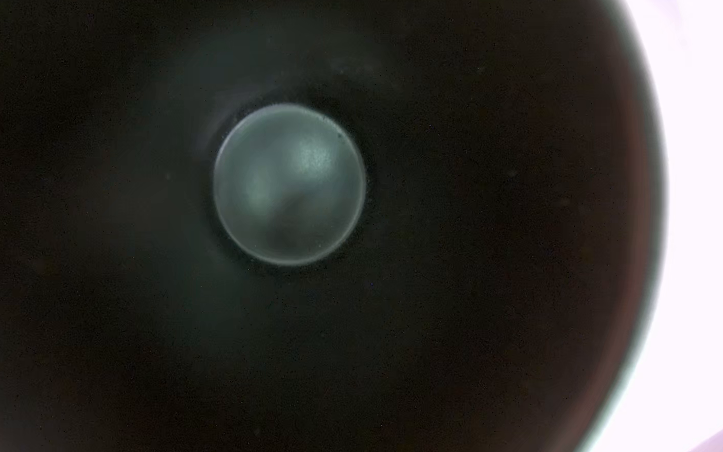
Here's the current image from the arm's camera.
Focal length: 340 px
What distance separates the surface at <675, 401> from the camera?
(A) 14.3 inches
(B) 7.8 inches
(B) 7.8 inches
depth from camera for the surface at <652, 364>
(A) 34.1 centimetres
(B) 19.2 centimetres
(B) 19.2 centimetres
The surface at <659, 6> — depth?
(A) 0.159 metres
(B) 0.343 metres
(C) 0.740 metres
(A) 0.159 metres
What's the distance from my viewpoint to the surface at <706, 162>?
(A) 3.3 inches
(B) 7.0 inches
(B) 7.0 inches
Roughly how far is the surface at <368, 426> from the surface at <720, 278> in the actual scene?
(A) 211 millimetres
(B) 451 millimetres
(A) 211 millimetres
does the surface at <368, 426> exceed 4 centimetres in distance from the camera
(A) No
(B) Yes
(B) Yes
